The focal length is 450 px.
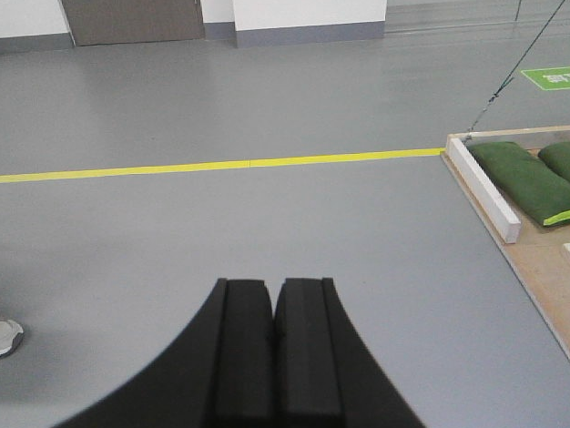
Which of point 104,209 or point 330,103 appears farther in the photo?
point 330,103

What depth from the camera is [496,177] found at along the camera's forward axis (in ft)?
5.155

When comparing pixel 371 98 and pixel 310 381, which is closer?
pixel 310 381

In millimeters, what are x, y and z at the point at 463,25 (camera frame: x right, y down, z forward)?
(1185, -1255, 2994)

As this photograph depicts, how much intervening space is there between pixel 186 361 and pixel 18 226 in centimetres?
177.0

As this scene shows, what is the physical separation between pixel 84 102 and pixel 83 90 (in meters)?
0.180

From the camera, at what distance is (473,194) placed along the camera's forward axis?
154.7 cm

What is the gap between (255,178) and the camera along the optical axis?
5.736 ft

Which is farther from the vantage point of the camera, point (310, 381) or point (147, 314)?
point (147, 314)

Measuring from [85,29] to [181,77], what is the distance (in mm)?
1052

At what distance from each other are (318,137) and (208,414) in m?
1.942

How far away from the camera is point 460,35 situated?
289.6cm

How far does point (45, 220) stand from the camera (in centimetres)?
161.9

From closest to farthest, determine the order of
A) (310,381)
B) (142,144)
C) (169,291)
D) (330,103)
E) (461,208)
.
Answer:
(310,381), (169,291), (461,208), (142,144), (330,103)

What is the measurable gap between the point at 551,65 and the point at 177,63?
2.170 metres

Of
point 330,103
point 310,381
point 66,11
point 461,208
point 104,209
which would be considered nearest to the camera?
point 310,381

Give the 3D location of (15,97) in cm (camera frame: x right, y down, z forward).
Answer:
(-155.0, -66.8, 255.0)

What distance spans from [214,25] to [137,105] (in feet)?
3.592

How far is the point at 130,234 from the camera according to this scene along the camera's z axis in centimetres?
152.4

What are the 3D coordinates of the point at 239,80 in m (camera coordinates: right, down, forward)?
(-0.263, -0.765, 2.546)

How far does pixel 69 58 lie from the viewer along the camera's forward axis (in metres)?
3.029

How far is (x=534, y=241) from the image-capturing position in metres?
1.361

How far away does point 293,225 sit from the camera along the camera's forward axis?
1510mm
